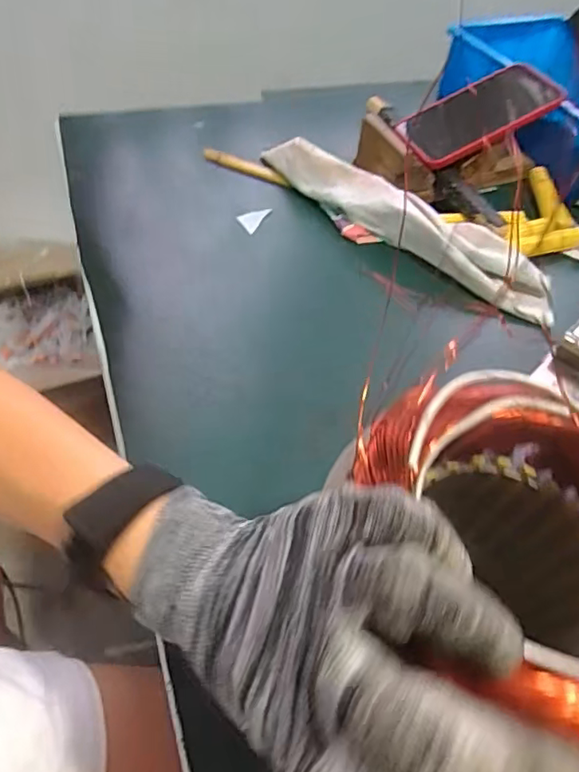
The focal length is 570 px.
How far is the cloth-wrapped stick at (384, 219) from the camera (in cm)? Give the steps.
Edge pixels: (267, 149), (553, 311)
True size ≈ 33.1 cm
Size in the image = √((553 - 267)² + (311 - 149)²) = 329 px
Distance from the camera = focal length · true size / size in the image = 570 · 33.1 / 329 = 57.3 cm
